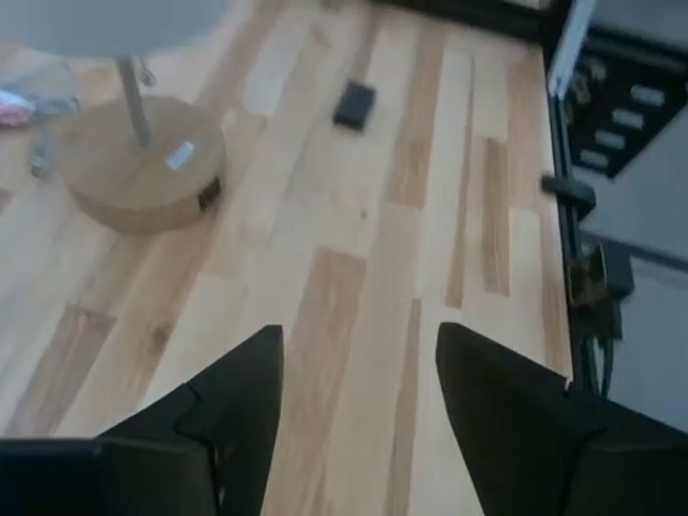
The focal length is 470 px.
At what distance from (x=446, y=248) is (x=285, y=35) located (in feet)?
1.200

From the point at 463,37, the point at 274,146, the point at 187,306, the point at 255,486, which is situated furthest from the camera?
the point at 463,37

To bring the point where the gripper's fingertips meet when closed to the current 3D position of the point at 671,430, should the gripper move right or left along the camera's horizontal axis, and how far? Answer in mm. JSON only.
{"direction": "right", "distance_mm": 38}

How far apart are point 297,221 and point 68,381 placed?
0.746 ft

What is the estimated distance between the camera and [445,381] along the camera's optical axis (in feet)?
0.334

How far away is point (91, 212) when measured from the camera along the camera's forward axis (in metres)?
0.386

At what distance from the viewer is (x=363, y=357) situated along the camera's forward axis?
372 millimetres

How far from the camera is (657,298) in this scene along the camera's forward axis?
163.2 cm

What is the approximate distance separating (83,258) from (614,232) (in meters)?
1.877

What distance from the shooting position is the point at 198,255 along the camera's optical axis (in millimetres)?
395

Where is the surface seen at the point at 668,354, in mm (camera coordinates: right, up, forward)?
(1028, -307, 1501)

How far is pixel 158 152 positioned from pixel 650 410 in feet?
5.006

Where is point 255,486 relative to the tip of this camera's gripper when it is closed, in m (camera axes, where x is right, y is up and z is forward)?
(-0.020, -0.019, -0.032)

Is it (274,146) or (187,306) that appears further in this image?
(274,146)

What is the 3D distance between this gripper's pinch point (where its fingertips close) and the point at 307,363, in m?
0.260

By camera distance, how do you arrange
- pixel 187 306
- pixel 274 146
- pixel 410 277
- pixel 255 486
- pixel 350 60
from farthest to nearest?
pixel 350 60, pixel 274 146, pixel 410 277, pixel 187 306, pixel 255 486

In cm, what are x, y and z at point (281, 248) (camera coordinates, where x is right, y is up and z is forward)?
(-5.6, 0.8, 41.5)

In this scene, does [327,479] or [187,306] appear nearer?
[327,479]

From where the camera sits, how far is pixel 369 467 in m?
0.326

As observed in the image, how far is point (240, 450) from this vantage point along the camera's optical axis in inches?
2.64

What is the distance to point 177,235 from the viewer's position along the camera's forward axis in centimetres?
40.2

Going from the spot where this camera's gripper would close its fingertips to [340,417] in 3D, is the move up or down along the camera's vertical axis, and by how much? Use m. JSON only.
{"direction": "down", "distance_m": 0.098}

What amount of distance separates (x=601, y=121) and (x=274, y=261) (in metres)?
0.640

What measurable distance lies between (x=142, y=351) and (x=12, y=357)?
9.0 cm

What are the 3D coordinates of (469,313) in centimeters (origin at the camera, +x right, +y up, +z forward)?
(11.0, -4.9, 41.3)

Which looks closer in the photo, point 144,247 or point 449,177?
point 144,247

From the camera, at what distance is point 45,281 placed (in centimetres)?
35.5
